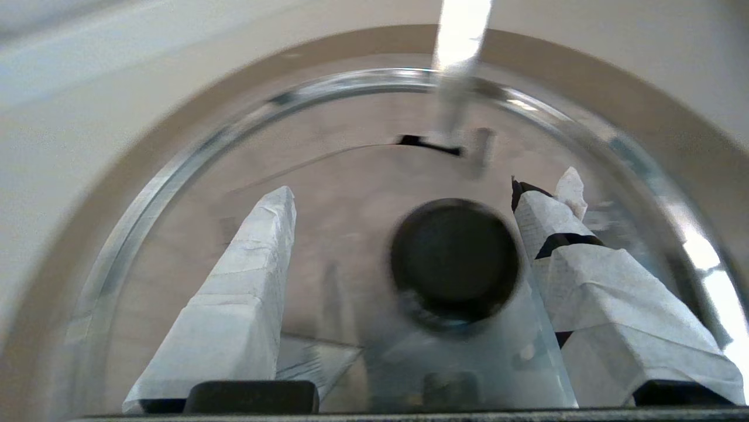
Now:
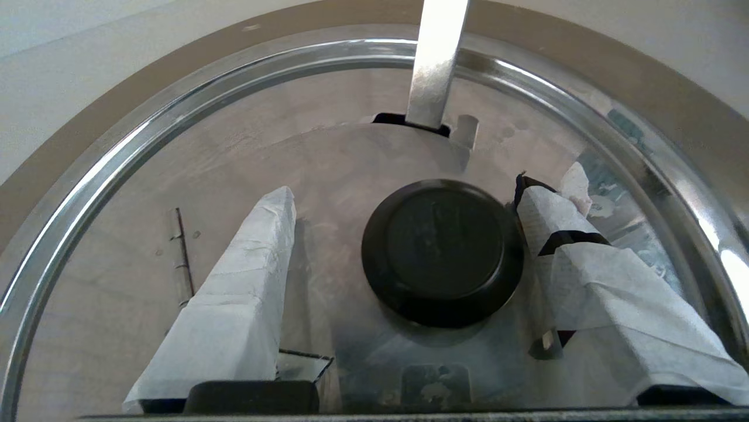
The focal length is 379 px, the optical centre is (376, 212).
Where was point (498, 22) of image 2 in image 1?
[512, 52]
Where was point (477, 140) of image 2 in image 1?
[487, 160]
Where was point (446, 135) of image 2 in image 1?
[460, 155]
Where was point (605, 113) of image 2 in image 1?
[605, 139]
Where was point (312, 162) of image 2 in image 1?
[342, 177]
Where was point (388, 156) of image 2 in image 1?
[409, 173]
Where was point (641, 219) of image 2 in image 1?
[634, 233]
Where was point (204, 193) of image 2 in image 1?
[249, 202]
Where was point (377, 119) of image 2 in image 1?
[399, 141]
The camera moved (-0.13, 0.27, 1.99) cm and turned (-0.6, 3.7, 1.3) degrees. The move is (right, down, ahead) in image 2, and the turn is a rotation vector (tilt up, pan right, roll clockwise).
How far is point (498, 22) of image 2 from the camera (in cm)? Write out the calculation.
In image 1: (512, 52)
Lens distortion: small
Without the rotation = (512, 52) rotated by (0.6, -3.7, -1.3) degrees = (482, 48)
Disparity in y = 48 - 22 = 26 px
Pixels from centre = 48 - 212 = -164 px
Depth = (focal length · move down - pixels from centre · move ahead) / disparity = (379 · 0.27 - (-164) · 1.99) / 26 = (102.33 - (-326.36)) / 26 = 428.69 / 26 = 16.5 cm
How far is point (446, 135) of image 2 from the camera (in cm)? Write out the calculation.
In image 1: (460, 155)
Lens distortion: small
Without the rotation = (460, 155) rotated by (0.6, -3.7, -1.3) degrees = (433, 150)
Disparity in y = 150 - 135 = 15 px
Pixels from centre = 150 - 212 = -62 px
Depth = (focal length · move down - pixels from centre · move ahead) / disparity = (379 · 0.27 - (-62) · 1.99) / 15 = (102.33 - (-123.38)) / 15 = 225.71 / 15 = 15.0 cm
